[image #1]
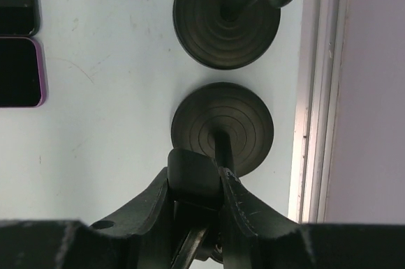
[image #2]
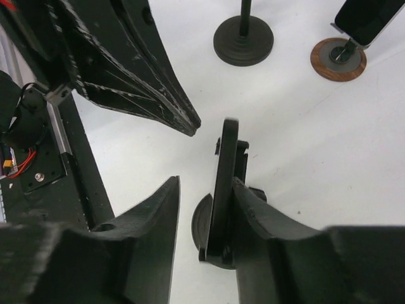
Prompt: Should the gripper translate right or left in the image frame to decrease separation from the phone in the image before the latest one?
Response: left

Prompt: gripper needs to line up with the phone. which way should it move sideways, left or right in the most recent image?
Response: right

